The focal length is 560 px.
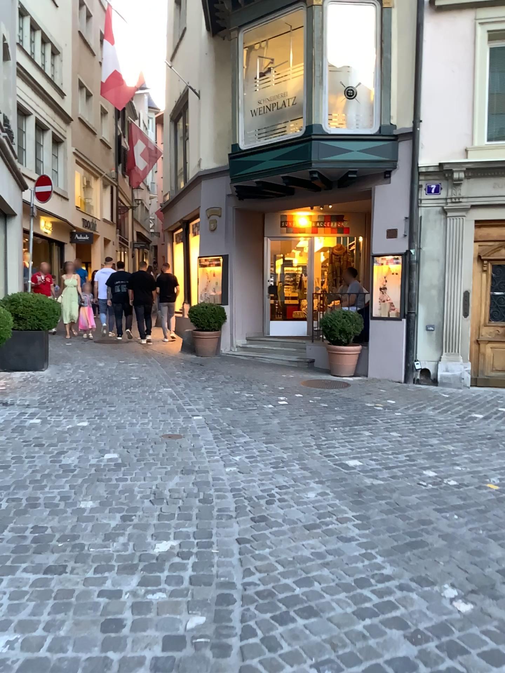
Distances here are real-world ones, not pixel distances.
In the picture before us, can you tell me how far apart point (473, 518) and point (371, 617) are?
52.4 inches

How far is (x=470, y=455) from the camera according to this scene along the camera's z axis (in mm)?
4574

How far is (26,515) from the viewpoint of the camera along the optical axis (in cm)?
312

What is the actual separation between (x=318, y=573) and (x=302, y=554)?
189 millimetres

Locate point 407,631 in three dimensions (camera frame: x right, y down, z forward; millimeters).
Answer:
(593, 1146, 2127)

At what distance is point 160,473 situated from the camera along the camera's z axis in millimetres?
3908

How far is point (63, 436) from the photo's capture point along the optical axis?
15.2ft

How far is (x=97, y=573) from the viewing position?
2.51 meters

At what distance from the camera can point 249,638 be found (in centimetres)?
207

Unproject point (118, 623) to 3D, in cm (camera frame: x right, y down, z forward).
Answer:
(-51, 113, 214)

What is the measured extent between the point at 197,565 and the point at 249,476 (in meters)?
1.32

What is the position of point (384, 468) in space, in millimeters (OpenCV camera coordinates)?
(985, 1032, 4164)

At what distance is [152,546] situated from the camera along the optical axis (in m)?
2.79

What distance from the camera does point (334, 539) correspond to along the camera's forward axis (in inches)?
115

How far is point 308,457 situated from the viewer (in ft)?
14.4
